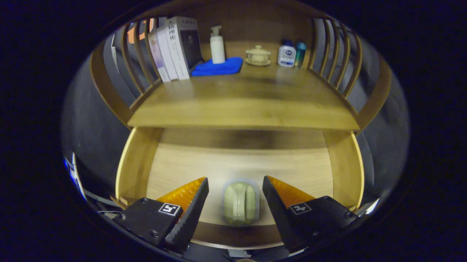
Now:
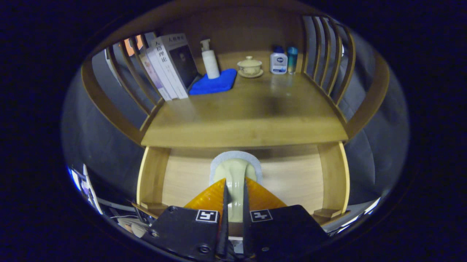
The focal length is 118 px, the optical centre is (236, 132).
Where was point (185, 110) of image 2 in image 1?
[185, 90]
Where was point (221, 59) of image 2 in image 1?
[228, 46]
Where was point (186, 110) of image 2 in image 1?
[186, 90]
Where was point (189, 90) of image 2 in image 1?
[192, 71]
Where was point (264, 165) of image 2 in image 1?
[268, 158]
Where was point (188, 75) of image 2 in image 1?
[191, 58]
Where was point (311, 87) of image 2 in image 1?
[318, 81]
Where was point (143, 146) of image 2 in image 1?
[129, 127]
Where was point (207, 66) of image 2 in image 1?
[213, 51]
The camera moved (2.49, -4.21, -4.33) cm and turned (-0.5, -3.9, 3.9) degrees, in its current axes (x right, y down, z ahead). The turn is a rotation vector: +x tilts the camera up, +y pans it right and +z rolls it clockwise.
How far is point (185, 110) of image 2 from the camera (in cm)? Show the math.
Match in image 1: (185, 90)
Lens distortion: too large to triangulate
Depth ≈ 29.5 cm
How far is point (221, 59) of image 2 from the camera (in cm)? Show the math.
Match in image 1: (228, 46)
Lens distortion: too large to triangulate
Depth ≈ 34.3 cm
